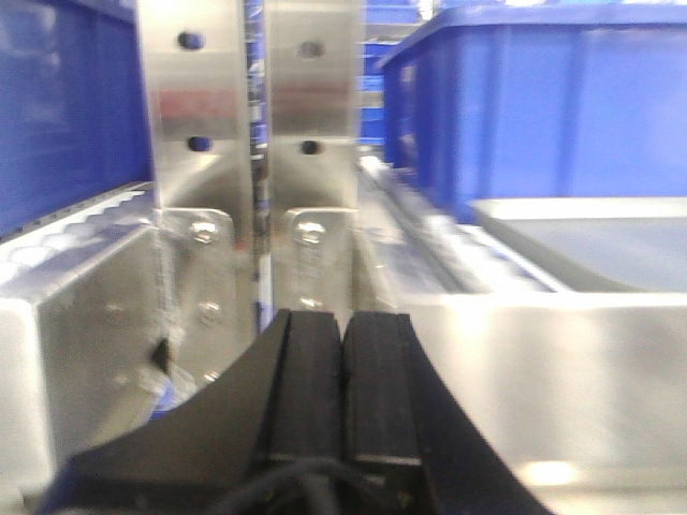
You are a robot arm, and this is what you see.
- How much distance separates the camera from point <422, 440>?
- 7.4cm
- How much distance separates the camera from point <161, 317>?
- 30.5cm
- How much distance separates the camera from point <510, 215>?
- 41.4cm
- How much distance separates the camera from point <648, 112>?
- 42.0cm
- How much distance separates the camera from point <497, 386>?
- 19.0cm
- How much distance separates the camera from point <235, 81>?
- 26.5cm
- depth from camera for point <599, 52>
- 40.6cm
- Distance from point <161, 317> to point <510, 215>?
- 26.8cm
